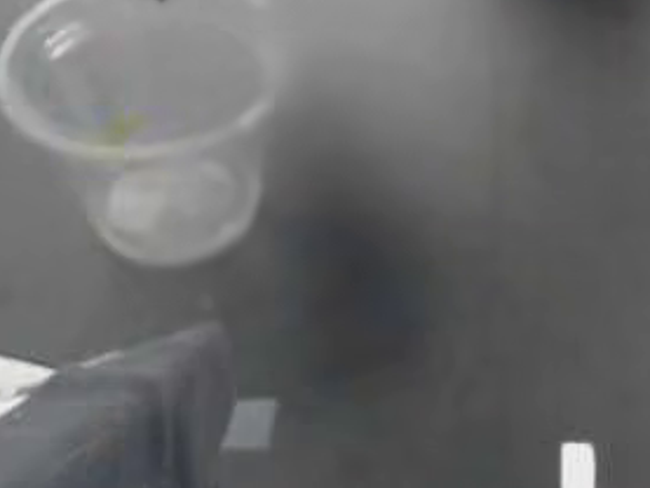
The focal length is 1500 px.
Measure the desk at (613, 198) to point (606, 353), straight line. I need it in cm.
Answer:
distance from the desk at (613, 198) to point (606, 353) is roughly 6.5 centimeters
Between point (578, 172) and point (428, 458), what's the distance? I need it in cm.
Answer:
The segment joining point (578, 172) and point (428, 458) has a length of 12.4 centimeters.
Tell me the distance from the viewpoint to the desk at (613, 198). I need it in cm.
Answer:
The image puts the desk at (613, 198) at a depth of 50.8 centimeters.
How far is point (329, 371) to point (465, 245)? I need it in cm.
Answer:
As the crow flies, point (329, 371) to point (465, 245) is 6.6 centimeters.
what is distance of point (137, 249) to the camera
I need it in cm.
Answer:
The z-distance from the camera to point (137, 249) is 52.1 centimeters.
please estimate depth for point (606, 353)
I need it in cm.
Answer:
From where the picture was taken, point (606, 353) is about 46.8 centimeters away.
